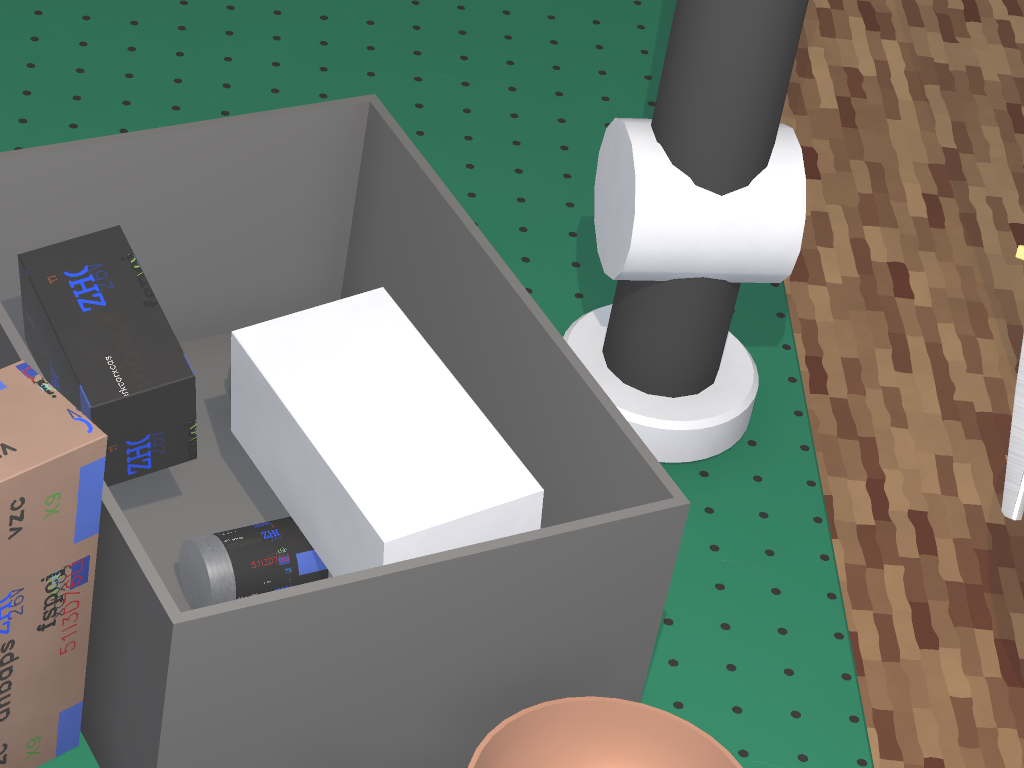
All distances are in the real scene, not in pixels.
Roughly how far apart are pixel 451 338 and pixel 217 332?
18.5 centimetres

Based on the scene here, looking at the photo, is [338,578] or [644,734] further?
[644,734]

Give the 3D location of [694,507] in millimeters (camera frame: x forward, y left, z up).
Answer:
(1900, -114, -77)

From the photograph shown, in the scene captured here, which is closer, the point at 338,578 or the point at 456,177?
the point at 338,578

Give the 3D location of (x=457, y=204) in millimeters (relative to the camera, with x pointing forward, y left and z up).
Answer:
(1819, 33, 107)

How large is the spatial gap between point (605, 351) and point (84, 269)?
1.201ft

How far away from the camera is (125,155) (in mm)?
1826

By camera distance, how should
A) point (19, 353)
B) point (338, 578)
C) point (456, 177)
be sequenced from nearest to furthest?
point (338, 578)
point (19, 353)
point (456, 177)

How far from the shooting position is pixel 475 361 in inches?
71.85

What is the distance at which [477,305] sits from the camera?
1.809 meters

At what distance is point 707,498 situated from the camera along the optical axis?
1.909m

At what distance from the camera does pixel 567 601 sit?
1.642m

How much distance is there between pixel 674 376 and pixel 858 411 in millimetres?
1408

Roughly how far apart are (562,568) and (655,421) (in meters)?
0.301

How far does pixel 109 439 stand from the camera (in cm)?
171.4

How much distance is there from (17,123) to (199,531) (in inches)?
16.96

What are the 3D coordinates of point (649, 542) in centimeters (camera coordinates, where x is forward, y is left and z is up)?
(164.3, -7.4, -8.6)

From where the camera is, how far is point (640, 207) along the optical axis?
1818 millimetres

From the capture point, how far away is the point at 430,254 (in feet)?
6.080

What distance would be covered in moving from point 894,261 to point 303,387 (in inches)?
74.31

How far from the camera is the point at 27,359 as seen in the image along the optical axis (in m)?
1.646

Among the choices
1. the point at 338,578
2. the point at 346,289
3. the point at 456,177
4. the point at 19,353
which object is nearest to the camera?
the point at 338,578

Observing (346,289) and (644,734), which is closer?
(644,734)
